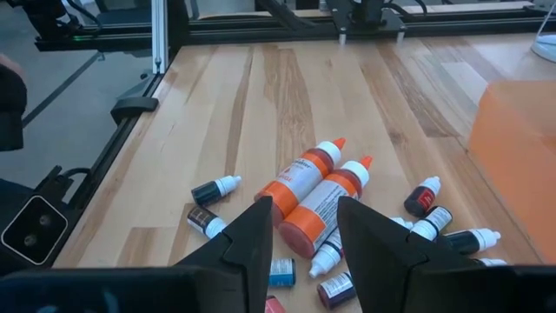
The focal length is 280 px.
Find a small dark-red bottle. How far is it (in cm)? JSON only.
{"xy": [418, 203], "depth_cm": 24.4}
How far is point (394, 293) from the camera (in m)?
0.07
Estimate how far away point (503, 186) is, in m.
0.27
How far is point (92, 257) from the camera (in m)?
0.24
